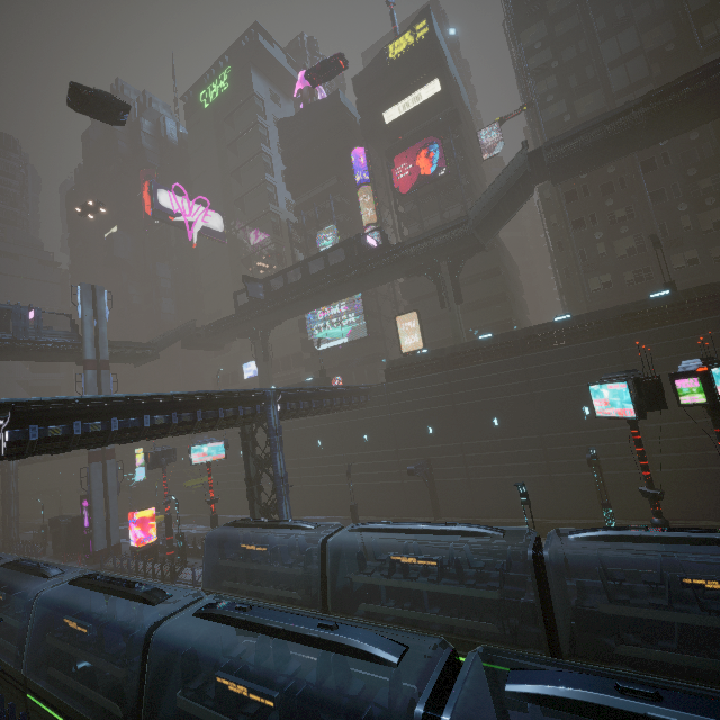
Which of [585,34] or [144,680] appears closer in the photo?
[144,680]

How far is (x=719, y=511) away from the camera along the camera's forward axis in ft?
70.2

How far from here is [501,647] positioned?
10914 mm

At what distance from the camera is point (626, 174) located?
109ft

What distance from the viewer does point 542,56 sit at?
36406 mm

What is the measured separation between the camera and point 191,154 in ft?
255

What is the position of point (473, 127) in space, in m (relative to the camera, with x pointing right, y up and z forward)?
(17.40, 35.75, 55.41)

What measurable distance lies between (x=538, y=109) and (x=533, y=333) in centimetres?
2474

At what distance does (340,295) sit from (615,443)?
29.0 metres

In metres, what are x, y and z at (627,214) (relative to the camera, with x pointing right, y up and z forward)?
(24.84, 13.54, 33.47)

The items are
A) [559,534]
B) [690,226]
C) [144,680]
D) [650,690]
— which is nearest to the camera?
[650,690]

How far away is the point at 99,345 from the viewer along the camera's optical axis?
36.8 metres

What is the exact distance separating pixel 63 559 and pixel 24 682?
94.0ft

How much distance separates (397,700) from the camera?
7.61m

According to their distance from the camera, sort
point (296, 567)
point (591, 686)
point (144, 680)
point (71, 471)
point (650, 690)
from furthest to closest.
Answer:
point (71, 471), point (296, 567), point (144, 680), point (591, 686), point (650, 690)

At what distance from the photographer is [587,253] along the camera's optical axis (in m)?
33.7

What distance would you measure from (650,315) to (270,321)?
38576 mm

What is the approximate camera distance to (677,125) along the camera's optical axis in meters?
25.9

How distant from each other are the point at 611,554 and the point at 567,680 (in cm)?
1844

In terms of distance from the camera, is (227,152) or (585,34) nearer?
(585,34)

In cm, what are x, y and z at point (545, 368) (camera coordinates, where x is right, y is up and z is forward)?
(1357, -62, 2639)

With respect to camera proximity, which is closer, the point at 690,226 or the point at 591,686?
the point at 591,686

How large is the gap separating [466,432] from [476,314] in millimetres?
15599
